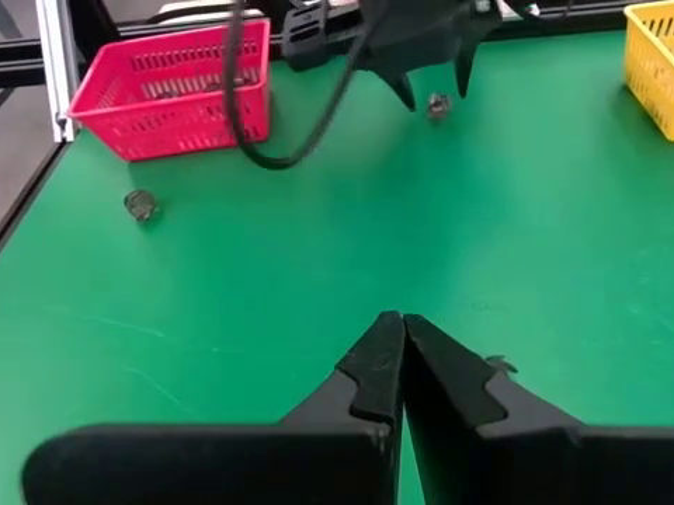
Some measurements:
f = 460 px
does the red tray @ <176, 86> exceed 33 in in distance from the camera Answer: no
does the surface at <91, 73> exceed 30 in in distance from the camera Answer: no
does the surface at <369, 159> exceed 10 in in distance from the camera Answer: yes
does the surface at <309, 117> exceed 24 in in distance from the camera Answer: no
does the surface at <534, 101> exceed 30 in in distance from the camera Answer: no
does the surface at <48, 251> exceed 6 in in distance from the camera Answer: yes
